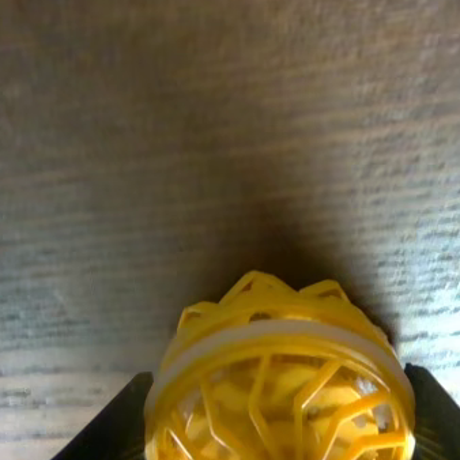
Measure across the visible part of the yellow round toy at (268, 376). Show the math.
Physical span ≈ 4.4 cm
Endpoints: (157, 376), (404, 376)
Apparent span = 404 - 157 = 247 px
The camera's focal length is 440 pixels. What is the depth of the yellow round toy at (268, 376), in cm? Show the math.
Distance = focal length * physical span / apparent span = 440 * 4.4 / 247 = 7.8 cm
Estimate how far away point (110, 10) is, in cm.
7.5
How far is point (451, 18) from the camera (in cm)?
7.6
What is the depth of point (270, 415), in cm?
7.5
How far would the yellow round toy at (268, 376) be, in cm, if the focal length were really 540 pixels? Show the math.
Distance = focal length * physical span / apparent span = 540 * 4.4 / 247 = 9.6 cm
